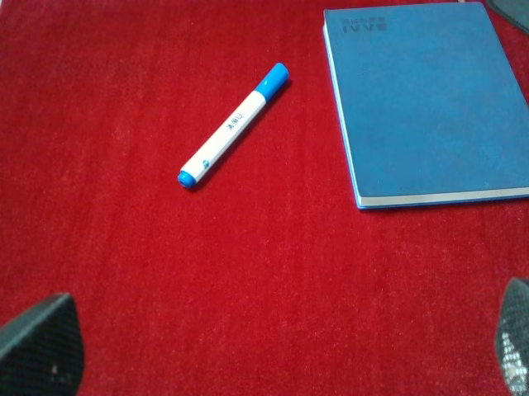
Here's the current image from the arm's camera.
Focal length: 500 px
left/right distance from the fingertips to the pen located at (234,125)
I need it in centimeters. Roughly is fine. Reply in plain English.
The left/right gap between the gripper fingers and the pen located at (234,125) measures 3 centimeters to the left.

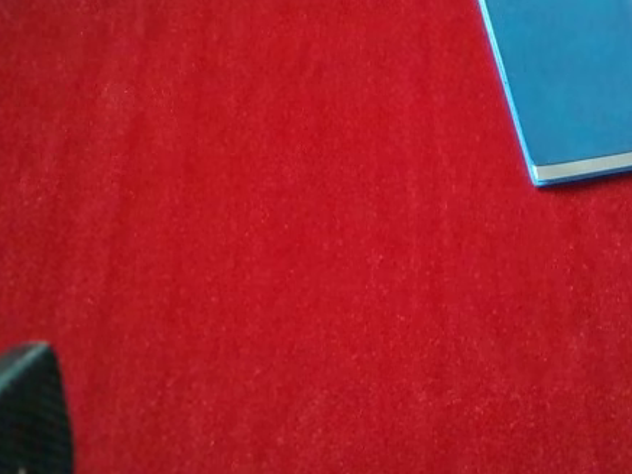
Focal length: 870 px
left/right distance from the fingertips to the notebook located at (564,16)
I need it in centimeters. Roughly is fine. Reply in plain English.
The left/right gap between the gripper fingers and the notebook located at (564,16) measures 8 centimeters to the right.

